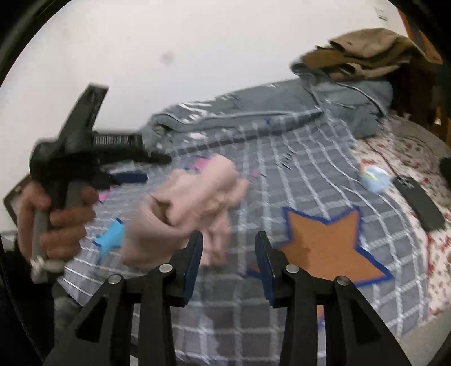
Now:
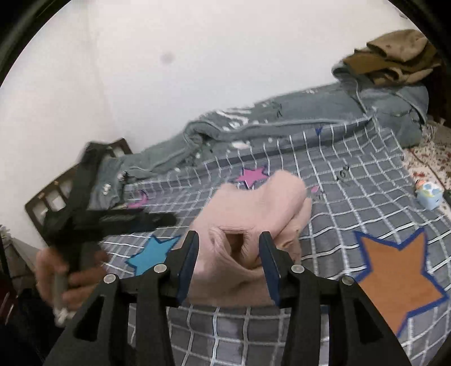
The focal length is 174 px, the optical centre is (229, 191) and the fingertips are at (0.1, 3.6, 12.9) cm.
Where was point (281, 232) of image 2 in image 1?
[205, 202]
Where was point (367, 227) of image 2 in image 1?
[298, 205]
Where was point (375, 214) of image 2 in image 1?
[308, 194]
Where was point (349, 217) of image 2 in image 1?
[281, 196]
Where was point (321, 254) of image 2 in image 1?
[246, 225]
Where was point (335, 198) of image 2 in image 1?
[272, 180]
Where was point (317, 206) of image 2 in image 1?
[252, 186]
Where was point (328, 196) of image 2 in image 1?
[269, 179]
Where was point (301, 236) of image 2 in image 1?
[231, 209]
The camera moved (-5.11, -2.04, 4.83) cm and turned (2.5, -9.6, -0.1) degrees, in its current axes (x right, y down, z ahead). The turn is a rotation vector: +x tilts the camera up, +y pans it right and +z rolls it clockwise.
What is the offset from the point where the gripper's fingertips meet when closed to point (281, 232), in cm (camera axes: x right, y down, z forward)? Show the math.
Match in image 1: (205, 202)
Lens distortion: small
With the camera's turn undone = (205, 202) rotated by (-2.5, 9.6, 0.1) degrees = (234, 210)
Disparity in x = 234 - 281 = -47 px
Pixels from centre = 234 - 229 = 5 px
Depth = (focal length × move right - pixels from centre × move ahead) / disparity = (174 × (-5.11) - 5 × 4.83) / (-47) = (-889.14 - 24.15) / (-47) = -913.29 / (-47) = 19.4 cm
Right of the camera ≈ 6.2 cm
Down from the camera ≈ 4.8 cm
Offset = (right, down, depth) - fingertips = (6.2, 4.8, 19.4) - (0.1, 3.6, 12.9) = (6.1, 1.2, 6.5) cm
Would the fingertips close on that exact spot? no
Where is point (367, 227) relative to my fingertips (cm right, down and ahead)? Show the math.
Match in image 1: (298, 205)
Lens distortion: too large to triangulate
Depth ≈ 18.7 cm
Right of the camera ≈ 19.9 cm
Down from the camera ≈ 5.2 cm
Offset = (right, down, depth) - fingertips = (19.9, 5.2, 18.7) - (0.1, 3.6, 12.9) = (19.8, 1.6, 5.8) cm
Would the fingertips close on that exact spot? no
